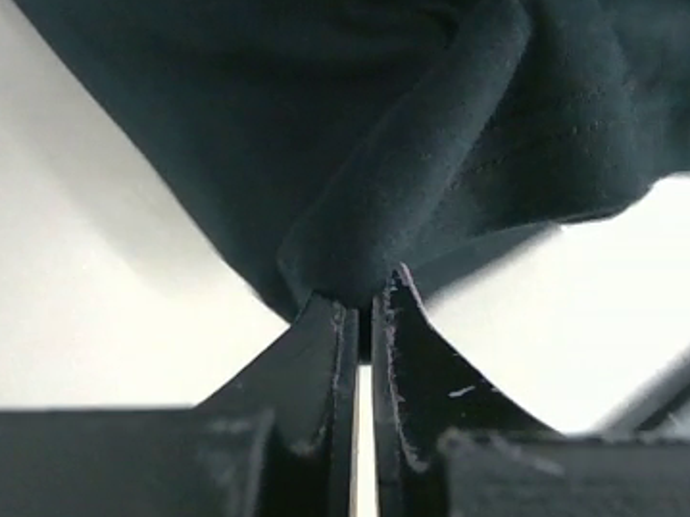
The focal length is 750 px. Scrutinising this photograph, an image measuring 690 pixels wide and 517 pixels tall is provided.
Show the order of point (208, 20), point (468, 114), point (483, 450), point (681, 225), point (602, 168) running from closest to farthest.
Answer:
point (483, 450) < point (468, 114) < point (602, 168) < point (208, 20) < point (681, 225)

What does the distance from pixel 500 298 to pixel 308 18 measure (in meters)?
0.155

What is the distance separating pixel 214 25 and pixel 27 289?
0.099 m

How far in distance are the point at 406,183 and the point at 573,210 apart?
5.6cm

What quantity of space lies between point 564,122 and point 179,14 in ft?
0.378

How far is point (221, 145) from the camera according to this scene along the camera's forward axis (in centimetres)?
22.6

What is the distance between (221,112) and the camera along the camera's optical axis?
8.83 inches

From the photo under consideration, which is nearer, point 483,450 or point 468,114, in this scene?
point 483,450

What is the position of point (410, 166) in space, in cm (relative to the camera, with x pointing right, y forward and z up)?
(1.2, 13.4, 1.7)

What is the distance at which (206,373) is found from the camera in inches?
10.89

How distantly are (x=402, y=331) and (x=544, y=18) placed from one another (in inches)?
3.30

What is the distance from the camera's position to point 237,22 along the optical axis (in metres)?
0.219

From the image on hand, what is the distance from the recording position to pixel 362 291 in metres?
0.125

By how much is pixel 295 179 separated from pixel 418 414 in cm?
16.1

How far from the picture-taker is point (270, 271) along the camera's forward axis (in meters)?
0.241

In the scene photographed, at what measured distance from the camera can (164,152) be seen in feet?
0.740

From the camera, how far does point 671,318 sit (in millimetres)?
385

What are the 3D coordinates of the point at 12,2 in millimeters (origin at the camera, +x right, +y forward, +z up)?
(-90, 198, 69)

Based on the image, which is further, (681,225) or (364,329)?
(681,225)

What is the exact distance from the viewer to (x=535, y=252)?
323mm

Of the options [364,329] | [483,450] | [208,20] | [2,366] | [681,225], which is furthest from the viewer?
[681,225]

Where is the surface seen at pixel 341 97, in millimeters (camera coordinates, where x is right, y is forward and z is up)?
(-1, 233, 51)

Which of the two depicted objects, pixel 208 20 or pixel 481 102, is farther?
pixel 208 20
